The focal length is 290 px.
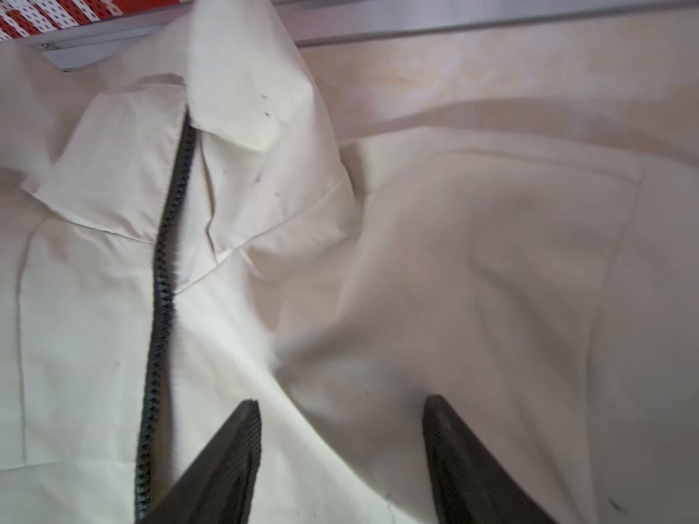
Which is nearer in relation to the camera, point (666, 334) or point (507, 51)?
point (666, 334)

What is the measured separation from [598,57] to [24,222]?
283 millimetres

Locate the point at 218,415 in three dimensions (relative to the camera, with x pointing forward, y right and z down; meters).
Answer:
(0.131, -0.060, 0.065)

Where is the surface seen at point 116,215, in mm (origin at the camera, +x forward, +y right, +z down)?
(136, -113, -21)

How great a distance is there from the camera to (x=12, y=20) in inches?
10.38

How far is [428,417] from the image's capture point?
0.306 ft

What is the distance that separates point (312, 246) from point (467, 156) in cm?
7.4

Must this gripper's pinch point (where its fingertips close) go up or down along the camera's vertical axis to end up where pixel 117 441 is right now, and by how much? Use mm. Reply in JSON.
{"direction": "down", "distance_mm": 26}

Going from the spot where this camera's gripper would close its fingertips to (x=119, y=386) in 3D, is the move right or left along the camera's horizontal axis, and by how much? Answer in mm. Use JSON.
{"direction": "left", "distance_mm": 102}

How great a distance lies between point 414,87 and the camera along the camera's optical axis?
0.154 metres

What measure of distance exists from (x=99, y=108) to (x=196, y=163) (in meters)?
0.067

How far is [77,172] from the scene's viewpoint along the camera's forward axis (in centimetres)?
14.2

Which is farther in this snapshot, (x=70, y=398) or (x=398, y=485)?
(x=70, y=398)

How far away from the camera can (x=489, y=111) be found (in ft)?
0.467

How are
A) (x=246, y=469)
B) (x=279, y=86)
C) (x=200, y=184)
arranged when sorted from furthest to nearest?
(x=200, y=184)
(x=279, y=86)
(x=246, y=469)

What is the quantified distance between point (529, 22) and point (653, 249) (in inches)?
4.42

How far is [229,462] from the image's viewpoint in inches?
2.83

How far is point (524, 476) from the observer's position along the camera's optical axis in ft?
0.304

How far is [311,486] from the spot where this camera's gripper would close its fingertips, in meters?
0.042

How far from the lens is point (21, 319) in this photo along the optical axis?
0.127 metres

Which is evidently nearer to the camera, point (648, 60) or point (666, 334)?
point (666, 334)

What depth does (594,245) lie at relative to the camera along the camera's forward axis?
114mm

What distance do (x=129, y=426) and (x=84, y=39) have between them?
0.342 meters

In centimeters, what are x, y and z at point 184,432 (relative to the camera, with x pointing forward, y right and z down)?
(13.1, -7.5, 7.2)

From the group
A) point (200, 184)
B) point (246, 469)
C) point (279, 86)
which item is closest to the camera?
point (246, 469)

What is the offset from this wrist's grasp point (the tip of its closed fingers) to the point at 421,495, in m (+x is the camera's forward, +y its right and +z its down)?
(0.005, 0.028, 0.024)

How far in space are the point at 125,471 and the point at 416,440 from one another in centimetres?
12.8
